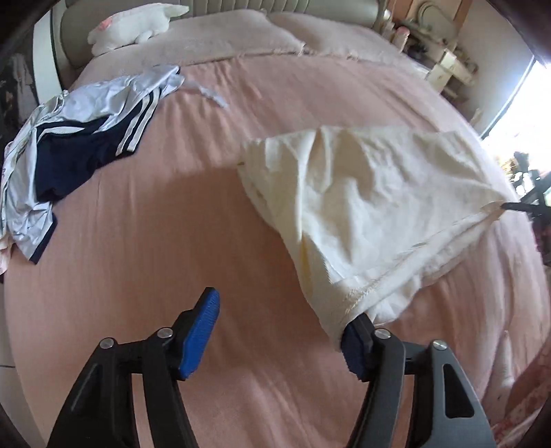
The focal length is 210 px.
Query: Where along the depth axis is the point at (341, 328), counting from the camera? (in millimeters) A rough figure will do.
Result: 84 millimetres.
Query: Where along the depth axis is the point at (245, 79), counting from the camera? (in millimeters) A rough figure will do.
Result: 323 millimetres.
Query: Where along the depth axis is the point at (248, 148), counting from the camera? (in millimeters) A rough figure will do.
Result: 199 millimetres.
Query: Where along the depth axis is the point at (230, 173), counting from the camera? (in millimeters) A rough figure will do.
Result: 222 millimetres.
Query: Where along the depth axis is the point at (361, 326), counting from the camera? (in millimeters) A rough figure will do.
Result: 76 millimetres.
